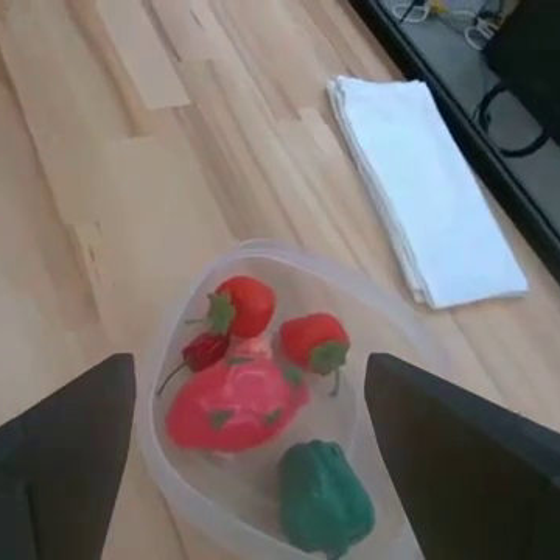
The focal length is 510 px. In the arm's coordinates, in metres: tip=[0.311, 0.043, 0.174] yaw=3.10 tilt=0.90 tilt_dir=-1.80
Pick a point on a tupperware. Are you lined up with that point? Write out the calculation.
Tupperware: pixel (254, 495)
Going straight down, the gripper lands at: (149, 485)
Offset right in the image ≈ 0.059 m
Offset up in the image ≈ -0.004 m
Image right, in the arm's axes = (cos(yaw), sin(yaw)) = (cos(3.10), sin(3.10)) = (-0.999, 0.042)
Image up, in the arm's axes = (-sin(yaw), cos(yaw)) = (-0.042, -0.999)
Move = offset right × image right + offset up × image up = 0.059 × (-0.999, 0.042) + (-0.004) × (-0.042, -0.999) = (-0.059, 0.006) m
Goal = tip + move = (0.311, 0.043) + (-0.059, 0.006) = (0.252, 0.049) m
Distance to move = √((-0.059)² + 0.006²) = 0.059 m
Lined up (within 0.02 m)? 0.059 ≥ 0.02, so no
